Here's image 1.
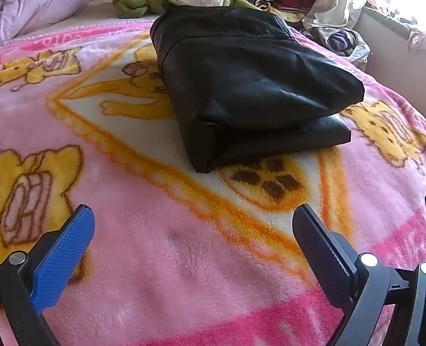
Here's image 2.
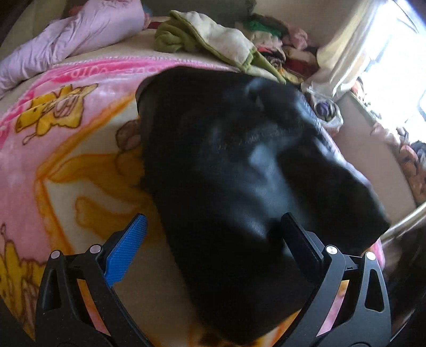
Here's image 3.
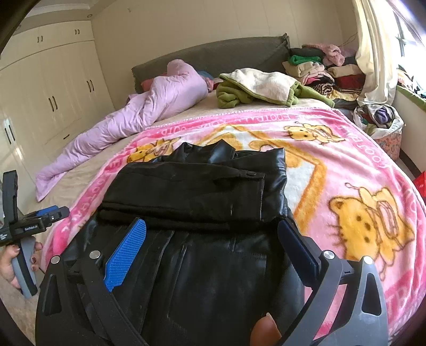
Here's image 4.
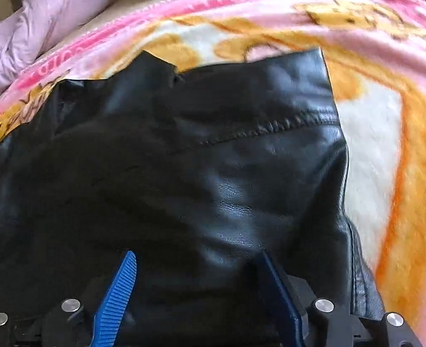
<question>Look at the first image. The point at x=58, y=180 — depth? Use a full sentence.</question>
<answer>Looking through the camera, the point at x=58, y=180 is about 19.9 centimeters away.</answer>
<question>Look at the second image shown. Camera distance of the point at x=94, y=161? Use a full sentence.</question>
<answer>The scene depth at the point at x=94, y=161 is 18.0 centimeters.</answer>
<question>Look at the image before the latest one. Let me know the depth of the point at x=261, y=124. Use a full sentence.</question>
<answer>The picture puts the point at x=261, y=124 at a depth of 59.5 centimeters.</answer>
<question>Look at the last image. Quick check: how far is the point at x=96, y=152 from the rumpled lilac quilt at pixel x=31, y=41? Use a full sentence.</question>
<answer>The rumpled lilac quilt at pixel x=31, y=41 lies at a distance from the point at x=96, y=152 of about 76.9 centimeters.</answer>
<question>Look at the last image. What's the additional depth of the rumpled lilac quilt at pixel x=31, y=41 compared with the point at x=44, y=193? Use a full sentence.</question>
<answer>The extra depth of the rumpled lilac quilt at pixel x=31, y=41 over the point at x=44, y=193 is 42.2 centimeters.</answer>
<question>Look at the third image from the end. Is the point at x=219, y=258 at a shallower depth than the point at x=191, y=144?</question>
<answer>Yes.</answer>
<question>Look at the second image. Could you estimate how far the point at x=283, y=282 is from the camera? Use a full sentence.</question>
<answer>From the lens, the point at x=283, y=282 is about 8.1 centimeters away.</answer>
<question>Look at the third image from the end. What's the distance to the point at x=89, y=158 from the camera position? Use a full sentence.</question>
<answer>Along the camera's viewing axis, the point at x=89, y=158 is 18.0 centimeters out.</answer>
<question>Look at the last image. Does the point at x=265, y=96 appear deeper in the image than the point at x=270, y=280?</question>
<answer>Yes.</answer>
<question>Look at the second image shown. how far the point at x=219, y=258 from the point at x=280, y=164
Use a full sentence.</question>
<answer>The segment joining the point at x=219, y=258 and the point at x=280, y=164 has a length of 8.9 centimeters.</answer>
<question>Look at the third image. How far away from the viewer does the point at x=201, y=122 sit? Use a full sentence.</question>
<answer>The range from the camera to the point at x=201, y=122 is 72.6 centimeters.</answer>
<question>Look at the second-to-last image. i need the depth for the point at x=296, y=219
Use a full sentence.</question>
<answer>From where the picture was taken, the point at x=296, y=219 is about 24.9 centimeters away.</answer>
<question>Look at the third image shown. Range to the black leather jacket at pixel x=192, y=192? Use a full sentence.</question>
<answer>Relative to the camera, the black leather jacket at pixel x=192, y=192 sits at a depth of 31.5 centimeters.</answer>
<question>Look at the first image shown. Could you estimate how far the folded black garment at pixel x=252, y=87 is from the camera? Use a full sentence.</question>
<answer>The camera is separated from the folded black garment at pixel x=252, y=87 by 21.3 centimeters.</answer>
